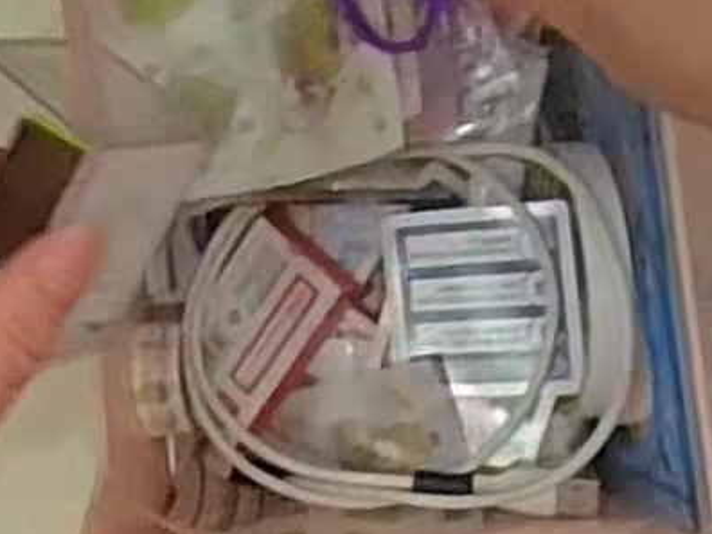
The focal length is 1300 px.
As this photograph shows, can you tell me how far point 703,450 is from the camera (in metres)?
0.346

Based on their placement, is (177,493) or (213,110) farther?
(177,493)

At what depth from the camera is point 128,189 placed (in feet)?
0.961

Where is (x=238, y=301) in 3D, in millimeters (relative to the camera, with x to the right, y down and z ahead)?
(-37, 11, 411)

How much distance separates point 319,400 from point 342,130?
94 millimetres

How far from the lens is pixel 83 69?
15.08 inches

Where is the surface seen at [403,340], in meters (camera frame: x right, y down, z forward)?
(0.015, 0.023, 0.411)

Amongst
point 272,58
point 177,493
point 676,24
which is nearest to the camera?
point 676,24

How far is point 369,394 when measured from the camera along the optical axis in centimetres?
41.9

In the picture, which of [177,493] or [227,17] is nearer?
[227,17]

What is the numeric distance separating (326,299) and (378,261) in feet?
0.084

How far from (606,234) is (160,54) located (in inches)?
5.72

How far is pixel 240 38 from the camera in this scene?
396mm

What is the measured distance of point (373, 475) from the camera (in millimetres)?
410

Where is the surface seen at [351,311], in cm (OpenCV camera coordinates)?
(-0.2, 1.4, 41.8)

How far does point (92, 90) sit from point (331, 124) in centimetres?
7.3

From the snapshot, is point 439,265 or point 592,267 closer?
point 592,267

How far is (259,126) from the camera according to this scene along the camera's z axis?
0.393 meters

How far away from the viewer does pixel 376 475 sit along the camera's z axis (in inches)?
16.14

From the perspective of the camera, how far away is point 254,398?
41.4 cm

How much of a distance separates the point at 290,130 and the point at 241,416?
9.3cm

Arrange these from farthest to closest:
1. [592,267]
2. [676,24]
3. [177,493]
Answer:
[177,493] → [592,267] → [676,24]

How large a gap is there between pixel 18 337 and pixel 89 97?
134 millimetres
